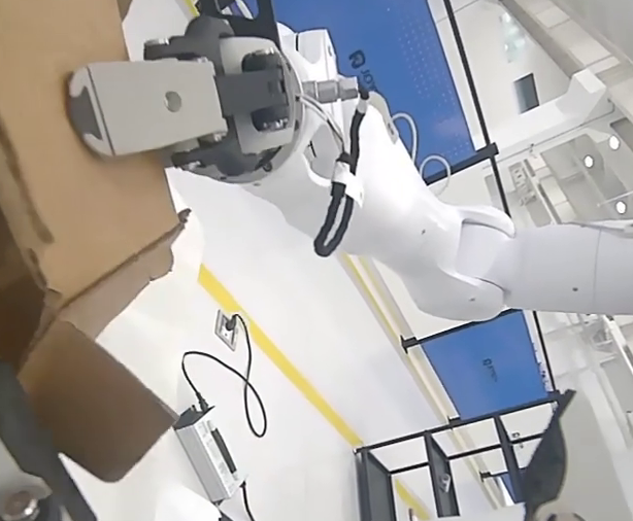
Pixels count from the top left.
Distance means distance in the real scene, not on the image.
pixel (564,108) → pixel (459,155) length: 2.69 m
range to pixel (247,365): 1.84 m
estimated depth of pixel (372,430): 2.84 m
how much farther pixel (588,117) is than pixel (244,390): 3.70 m
